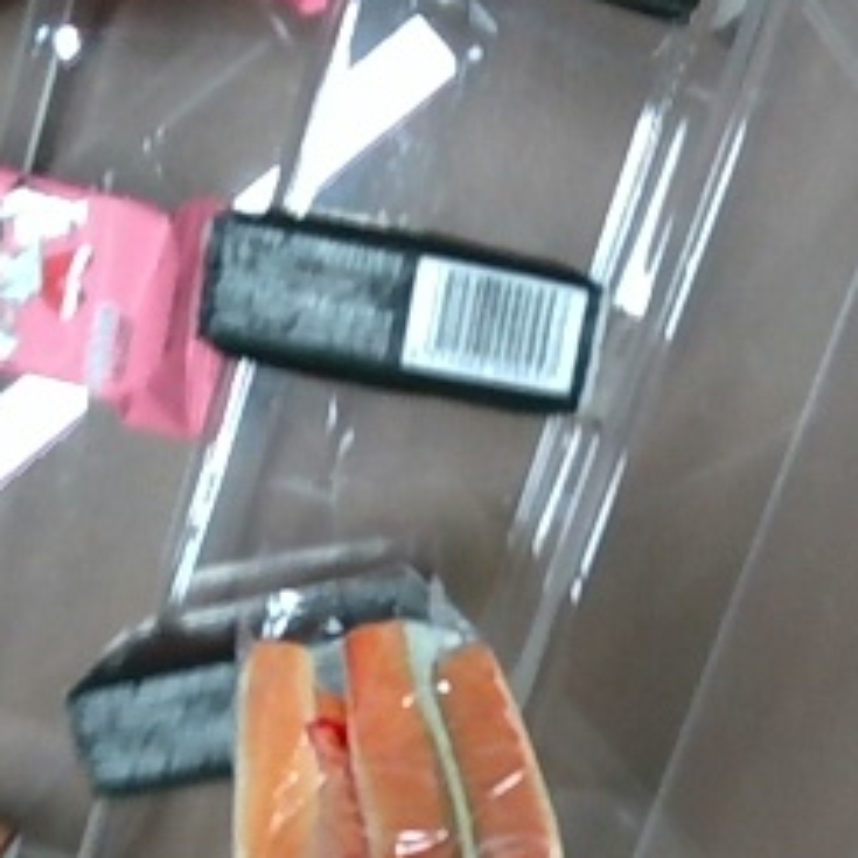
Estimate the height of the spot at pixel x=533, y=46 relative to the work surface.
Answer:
about 0.0 centimetres
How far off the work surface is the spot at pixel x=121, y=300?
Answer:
about 6.7 centimetres
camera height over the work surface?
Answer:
about 40.2 centimetres
